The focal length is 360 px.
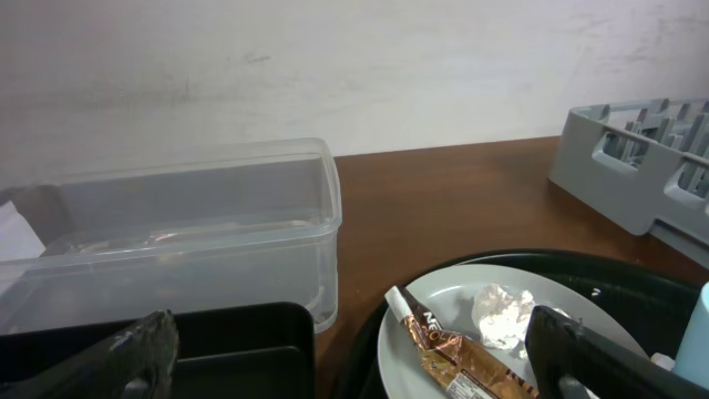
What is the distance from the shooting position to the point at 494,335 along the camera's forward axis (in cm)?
28.9

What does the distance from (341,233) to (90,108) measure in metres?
0.444

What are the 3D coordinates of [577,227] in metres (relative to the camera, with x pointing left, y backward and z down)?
(-0.267, -0.426, 0.032)

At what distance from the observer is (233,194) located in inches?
17.78

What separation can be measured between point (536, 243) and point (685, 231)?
13.4 centimetres

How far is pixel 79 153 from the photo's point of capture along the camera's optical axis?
573 mm

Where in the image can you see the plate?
(443, 310)

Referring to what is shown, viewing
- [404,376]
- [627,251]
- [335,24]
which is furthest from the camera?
[335,24]

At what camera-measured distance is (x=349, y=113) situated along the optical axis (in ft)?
2.011

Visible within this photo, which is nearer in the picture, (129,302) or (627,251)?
(129,302)

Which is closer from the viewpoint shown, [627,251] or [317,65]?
[627,251]

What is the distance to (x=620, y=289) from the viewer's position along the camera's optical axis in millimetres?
329

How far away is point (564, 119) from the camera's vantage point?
2.234ft

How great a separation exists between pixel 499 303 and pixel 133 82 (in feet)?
1.901

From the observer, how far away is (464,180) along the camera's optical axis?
0.546m

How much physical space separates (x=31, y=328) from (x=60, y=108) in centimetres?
39.3

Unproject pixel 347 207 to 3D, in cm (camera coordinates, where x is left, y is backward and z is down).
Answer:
(0.9, -48.7, 0.9)

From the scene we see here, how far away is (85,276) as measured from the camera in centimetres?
26.4
